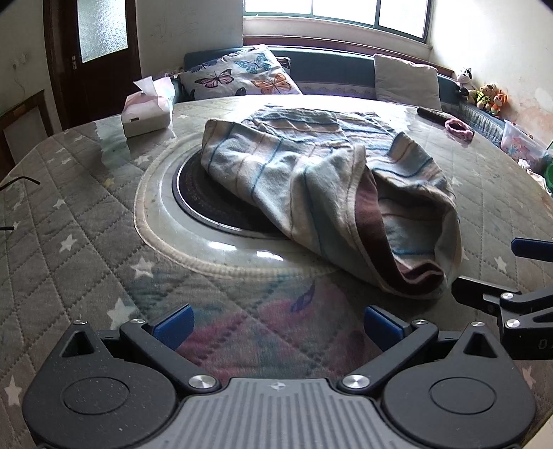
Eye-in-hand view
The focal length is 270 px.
<question>With the surface at (311, 375) as zero, what's the depth of the surface at (404, 91), in inches?</question>
<answer>60.7 in</answer>
<question>Compute the depth of the surface at (415, 166) in camera coordinates. In inches, please.</question>
<answer>11.1 in</answer>
<question>At what distance from the camera does the surface at (290, 27) appear, in inches?</question>
<answer>77.3 in</answer>
<question>Estimate the distance that separates the surface at (415, 166) and the surface at (174, 164). In inches, please.</question>
<answer>11.7 in</answer>
<question>Give me the depth of the surface at (248, 193). In inches, please.</question>
<answer>9.2 in</answer>
<question>Give the depth of the surface at (174, 164) relative to the camera. In inches, please.</question>
<answer>12.3 in</answer>
<question>Determine whether the surface at (283, 314) is located at a distance greater than 4.9 in from the camera.</question>
<answer>yes</answer>
